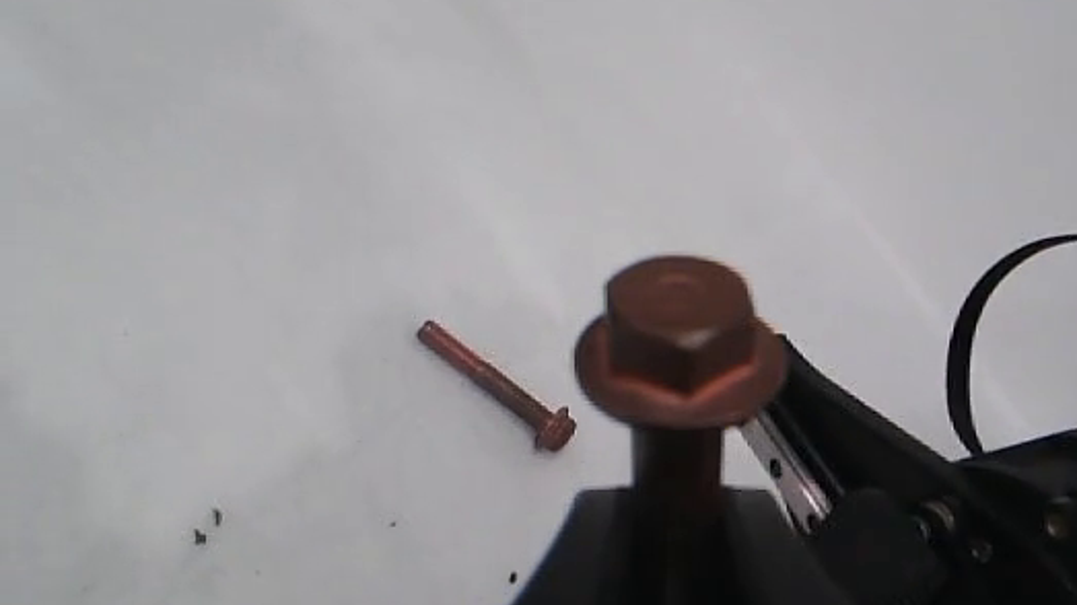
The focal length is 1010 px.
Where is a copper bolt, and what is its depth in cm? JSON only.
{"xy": [550, 424], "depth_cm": 40.1}
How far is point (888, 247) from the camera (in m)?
0.752
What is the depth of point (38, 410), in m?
0.284
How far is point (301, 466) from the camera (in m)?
0.330
